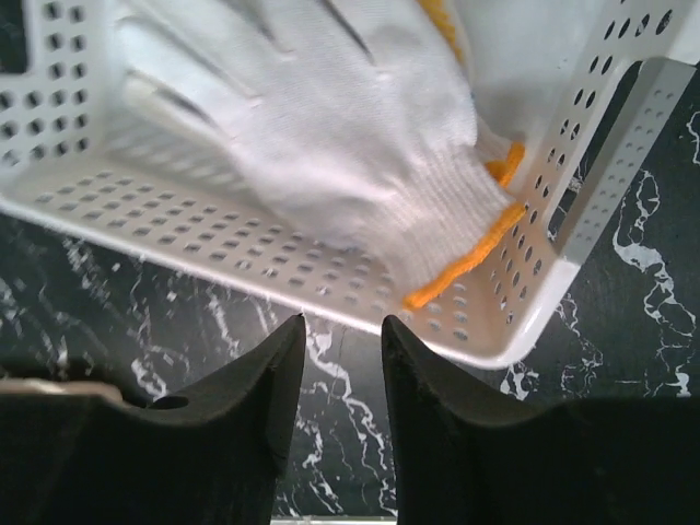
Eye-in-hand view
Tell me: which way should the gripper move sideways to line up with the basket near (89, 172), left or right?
Left
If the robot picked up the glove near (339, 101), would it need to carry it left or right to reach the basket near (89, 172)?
Left
